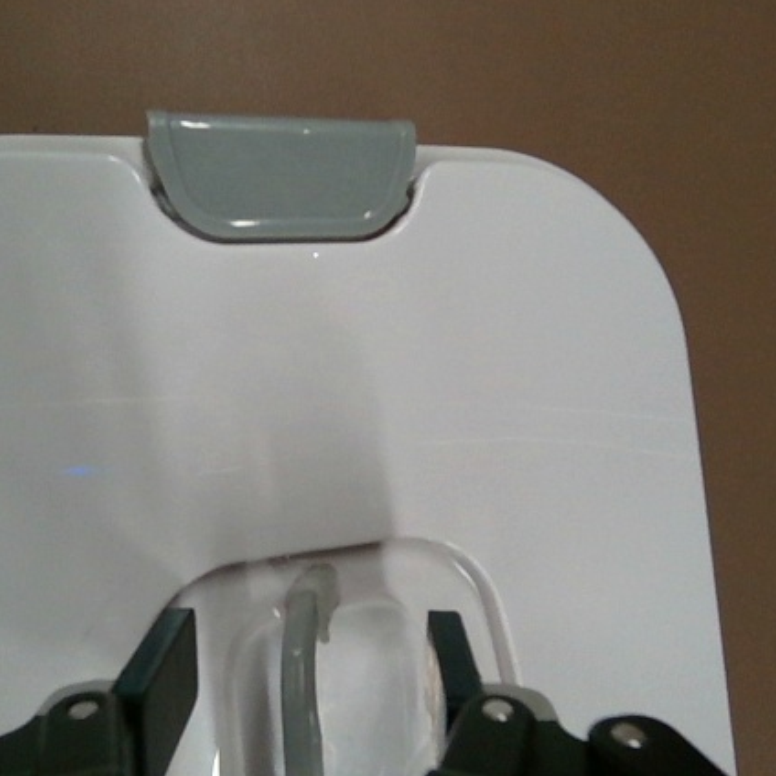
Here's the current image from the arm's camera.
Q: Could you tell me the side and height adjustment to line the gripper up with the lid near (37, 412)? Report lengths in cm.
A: Left 6.1 cm and up 6.0 cm.
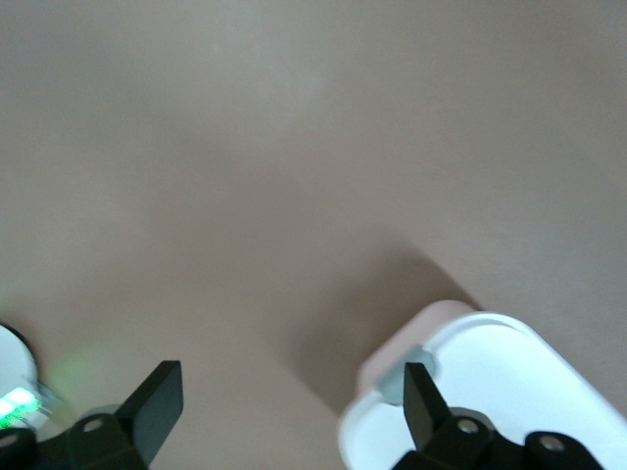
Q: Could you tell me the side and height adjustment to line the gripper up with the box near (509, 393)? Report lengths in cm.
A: Right 20.1 cm and down 10.8 cm.
